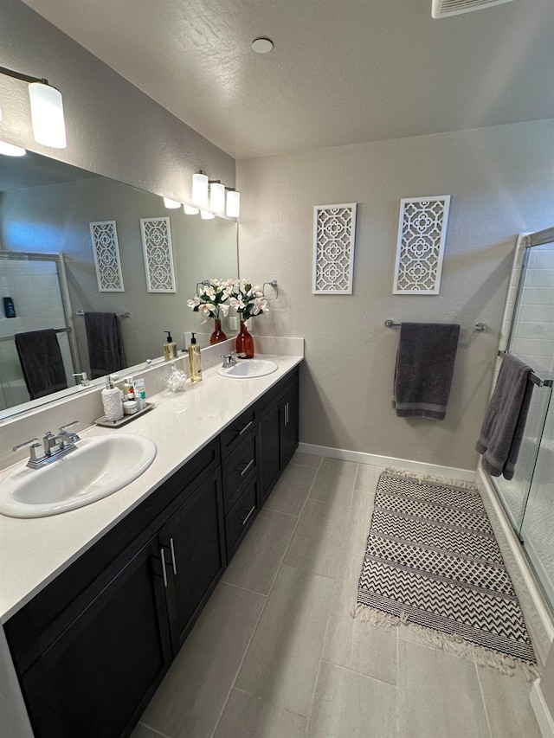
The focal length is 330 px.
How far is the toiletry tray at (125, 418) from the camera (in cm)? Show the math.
Edge pixels: (95, 425), (154, 406)
Physical size ≈ 27.1 cm
Size in pixels = √((154 − 95)² + (425 − 406)²) = 62 px
Distance from the camera = focal length × physical size ÷ size in pixels = 330 × 27.1 ÷ 62 = 144.2 cm
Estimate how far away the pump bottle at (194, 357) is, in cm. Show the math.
Edge pixels: (193, 332), (196, 382)
Physical size ≈ 30.6 cm
Size in pixels = √((196 − 193)² + (382 − 332)²) = 50 px
Distance from the camera = focal length × physical size ÷ size in pixels = 330 × 30.6 ÷ 50 = 202.0 cm
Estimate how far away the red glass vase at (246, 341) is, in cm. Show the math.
Edge pixels: (244, 320), (243, 359)
Physical size ≈ 29.8 cm
Size in pixels = √((244 − 243)² + (359 − 320)²) = 39 px
Distance from the camera = focal length × physical size ÷ size in pixels = 330 × 29.8 ÷ 39 = 252.2 cm
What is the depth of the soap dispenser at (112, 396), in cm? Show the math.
Edge pixels: (111, 375), (113, 422)
Physical size ≈ 20.4 cm
Size in pixels = √((113 − 111)² + (422 − 375)²) = 47 px
Distance from the camera = focal length × physical size ÷ size in pixels = 330 × 20.4 ÷ 47 = 143.2 cm
